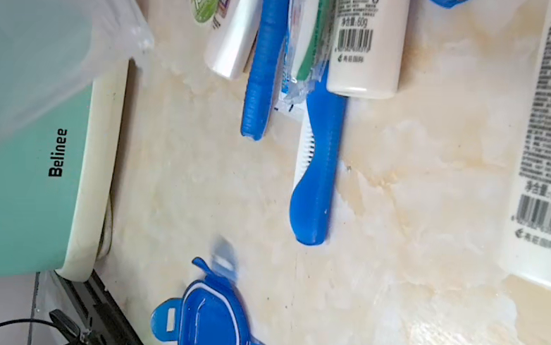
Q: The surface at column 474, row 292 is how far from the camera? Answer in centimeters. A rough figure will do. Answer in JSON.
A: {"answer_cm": 20}
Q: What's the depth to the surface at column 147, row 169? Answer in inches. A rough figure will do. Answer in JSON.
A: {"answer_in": 17}
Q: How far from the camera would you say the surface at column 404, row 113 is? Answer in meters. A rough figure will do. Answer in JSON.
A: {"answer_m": 0.23}
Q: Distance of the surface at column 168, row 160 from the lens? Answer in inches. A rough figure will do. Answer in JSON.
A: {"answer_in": 16}
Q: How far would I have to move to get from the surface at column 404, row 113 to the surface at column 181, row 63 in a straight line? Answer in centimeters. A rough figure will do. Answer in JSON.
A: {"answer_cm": 23}
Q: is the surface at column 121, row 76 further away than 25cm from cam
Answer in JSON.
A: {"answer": true}
